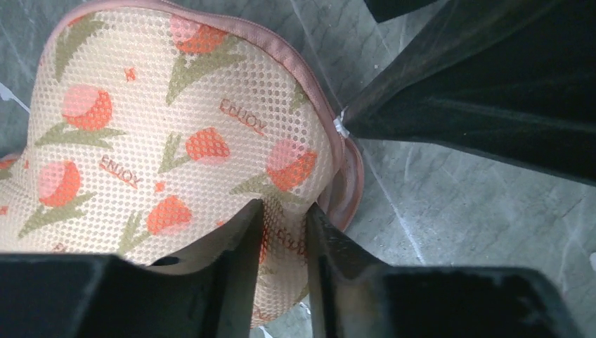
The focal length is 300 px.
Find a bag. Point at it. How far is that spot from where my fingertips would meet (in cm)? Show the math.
Where the fingertips would meet: pixel (284, 206), depth ≈ 14.9 cm
Bag: pixel (183, 127), depth ≈ 13.8 cm
Ahead = object depth − fingertip depth = 13.8 − 14.9 = -1.1 cm
Right of the fingertips ≈ -4.6 cm
Down from the fingertips ≈ -3.7 cm
Straight-line distance = √(ahead² + right² + down²) = √((-1.1)² + (-4.6)² + (-3.7)²) = 6.0 cm
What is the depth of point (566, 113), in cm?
6.3
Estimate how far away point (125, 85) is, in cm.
13.7
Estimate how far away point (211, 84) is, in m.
0.13
